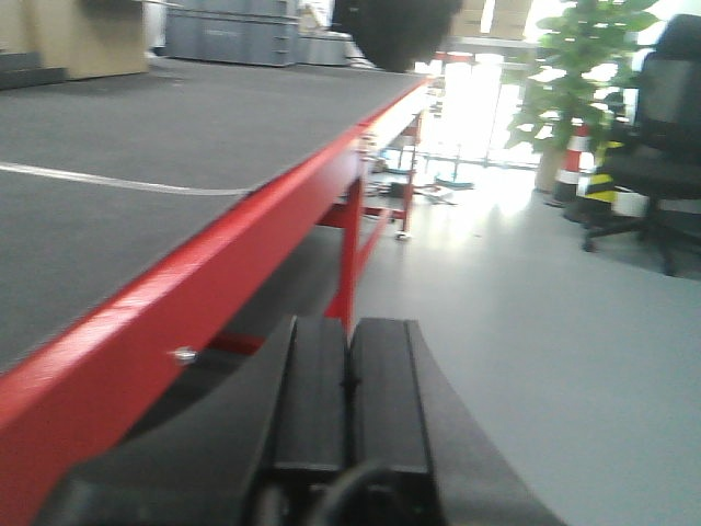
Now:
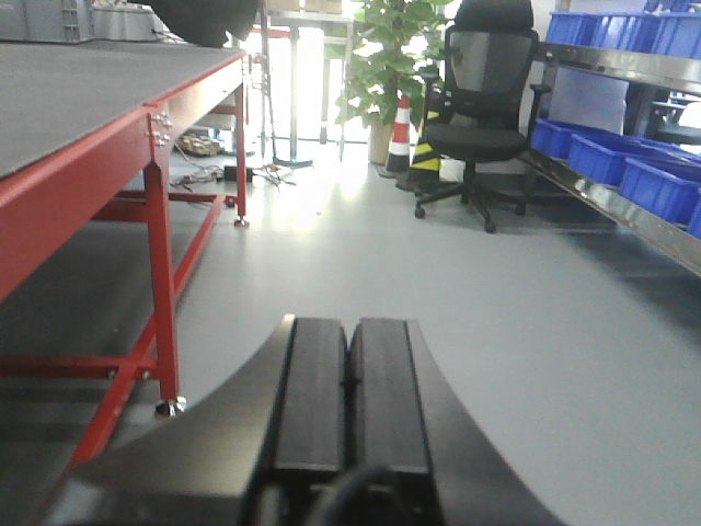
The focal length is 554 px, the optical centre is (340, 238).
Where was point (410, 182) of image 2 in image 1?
[578, 213]
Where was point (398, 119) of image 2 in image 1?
[572, 147]
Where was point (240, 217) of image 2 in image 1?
[403, 232]
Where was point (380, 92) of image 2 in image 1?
[556, 119]
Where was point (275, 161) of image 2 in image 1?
[436, 181]
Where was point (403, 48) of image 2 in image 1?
[584, 75]
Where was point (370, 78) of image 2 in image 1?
[547, 104]
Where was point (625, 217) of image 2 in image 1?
out of view
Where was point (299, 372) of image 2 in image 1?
on the gripper
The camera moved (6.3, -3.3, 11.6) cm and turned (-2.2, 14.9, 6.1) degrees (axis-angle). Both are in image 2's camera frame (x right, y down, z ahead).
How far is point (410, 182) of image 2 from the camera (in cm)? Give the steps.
Match in image 1: (578, 213)
Lens distortion: small
Corrected for the turn = (578, 213) rotated by (2.2, -14.9, -6.1) degrees = (417, 178)
Parallax in x = 417 − 410 = 7 px, too small to triangulate
Depth by eye ≈ 324.1 cm
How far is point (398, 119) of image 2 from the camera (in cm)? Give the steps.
Match in image 1: (572, 147)
Lens distortion: small
Corrected for the turn = (572, 147) rotated by (2.2, -14.9, -6.1) degrees = (406, 116)
Parallax in x = 406 − 398 = 8 px, too small to triangulate
Depth by eye ≈ 356.5 cm
